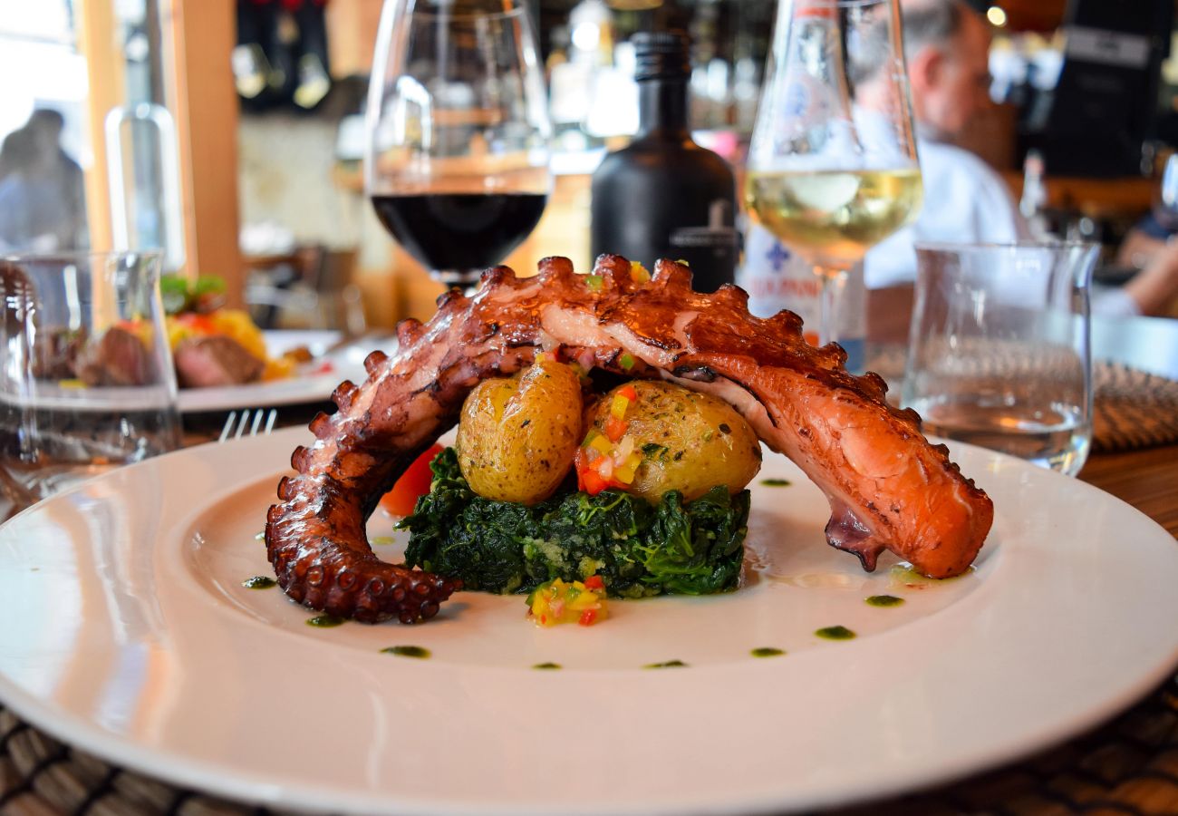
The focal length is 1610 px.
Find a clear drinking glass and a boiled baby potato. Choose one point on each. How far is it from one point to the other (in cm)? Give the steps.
Clear drinking glass: pixel (1004, 349), depth ≈ 58.9 cm
Boiled baby potato: pixel (684, 442), depth ≈ 46.7 cm
Offset across the image ≈ 12.8 cm
Depth offset = 58.9 - 46.7 = 12.2 cm
Total distance = √(offset across the image² + depth offset²) = √(12.8² + 12.2²) = 17.7 cm
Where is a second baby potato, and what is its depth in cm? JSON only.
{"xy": [521, 432], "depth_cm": 46.0}
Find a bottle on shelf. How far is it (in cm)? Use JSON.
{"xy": [666, 179], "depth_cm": 69.8}
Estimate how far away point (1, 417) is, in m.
0.543
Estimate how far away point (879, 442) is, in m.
0.450
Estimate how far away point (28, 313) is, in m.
0.547
